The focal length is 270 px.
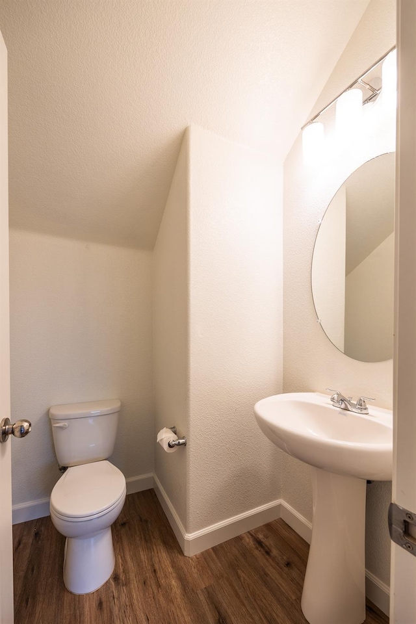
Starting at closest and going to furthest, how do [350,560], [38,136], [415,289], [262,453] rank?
[415,289], [350,560], [38,136], [262,453]

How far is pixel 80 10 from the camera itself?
1025 mm

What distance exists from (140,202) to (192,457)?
1524mm

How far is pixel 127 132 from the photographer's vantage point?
139 cm

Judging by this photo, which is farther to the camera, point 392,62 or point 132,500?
point 132,500

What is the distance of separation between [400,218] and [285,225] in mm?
1326

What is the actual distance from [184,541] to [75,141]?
2.12m

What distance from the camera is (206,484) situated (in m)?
1.41

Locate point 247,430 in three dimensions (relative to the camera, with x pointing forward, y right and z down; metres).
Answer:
(1.54, 0.22, 0.68)

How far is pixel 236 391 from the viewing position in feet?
4.94

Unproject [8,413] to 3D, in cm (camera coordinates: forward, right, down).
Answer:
(77, -57, 29)

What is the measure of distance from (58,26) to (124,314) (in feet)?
4.73

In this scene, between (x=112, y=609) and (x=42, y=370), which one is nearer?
(x=112, y=609)

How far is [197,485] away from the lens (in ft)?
4.55

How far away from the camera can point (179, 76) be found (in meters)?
1.25

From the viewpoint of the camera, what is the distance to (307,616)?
1.07 m

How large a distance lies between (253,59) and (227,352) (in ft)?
4.63

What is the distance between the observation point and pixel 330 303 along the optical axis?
1353mm

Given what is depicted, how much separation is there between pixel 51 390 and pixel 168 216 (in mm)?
1348

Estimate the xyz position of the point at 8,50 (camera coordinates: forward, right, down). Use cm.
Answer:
(108, -80, -105)

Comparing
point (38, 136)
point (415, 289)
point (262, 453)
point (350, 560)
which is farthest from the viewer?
point (262, 453)

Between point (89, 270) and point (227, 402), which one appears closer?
point (227, 402)

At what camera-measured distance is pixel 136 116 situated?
1.34m
